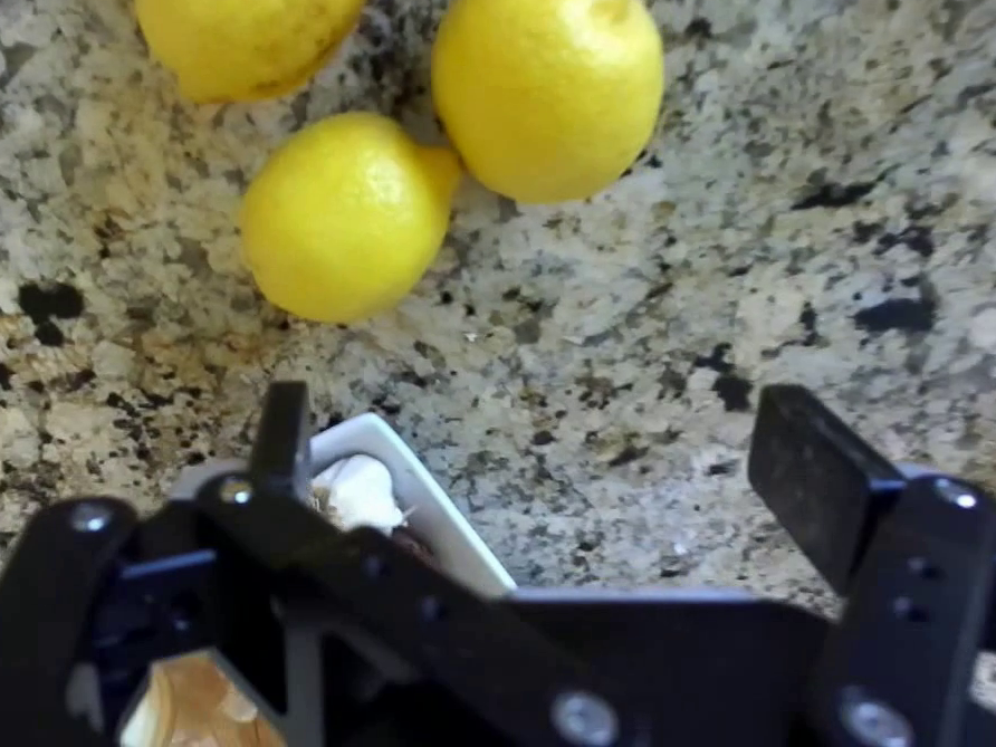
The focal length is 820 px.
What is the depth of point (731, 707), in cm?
8.0
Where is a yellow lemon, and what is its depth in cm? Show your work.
Location: (246, 6)
Endpoints: (139, 22), (355, 22)
Size in the image = 355 - 139 = 216 px
Physical size ≈ 5.3 cm
Depth = focal length · physical size / size in the image = 820 · 5.3 / 216 = 20.1 cm
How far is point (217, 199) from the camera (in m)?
0.28
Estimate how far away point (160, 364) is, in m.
0.31
